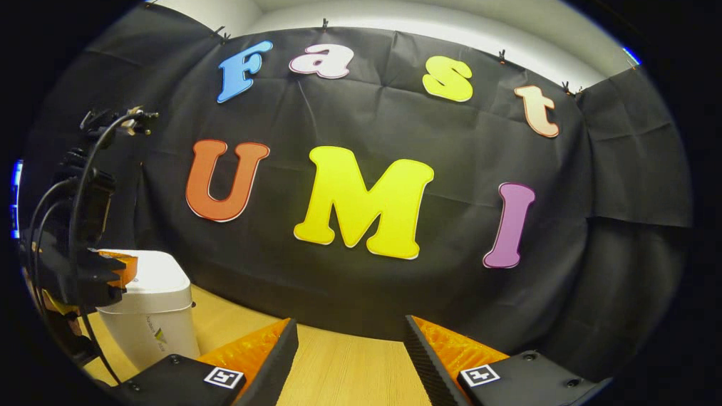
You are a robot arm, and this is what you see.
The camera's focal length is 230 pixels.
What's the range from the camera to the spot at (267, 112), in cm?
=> Depth: 70.0 cm.
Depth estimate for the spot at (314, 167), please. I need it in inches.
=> It's about 25.7 in away.
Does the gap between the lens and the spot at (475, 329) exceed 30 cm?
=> Yes.
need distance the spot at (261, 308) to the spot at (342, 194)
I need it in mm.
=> Approximately 519 mm.
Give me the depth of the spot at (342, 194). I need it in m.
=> Looks like 0.639 m.
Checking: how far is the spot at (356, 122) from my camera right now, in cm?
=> Approximately 68.1 cm.
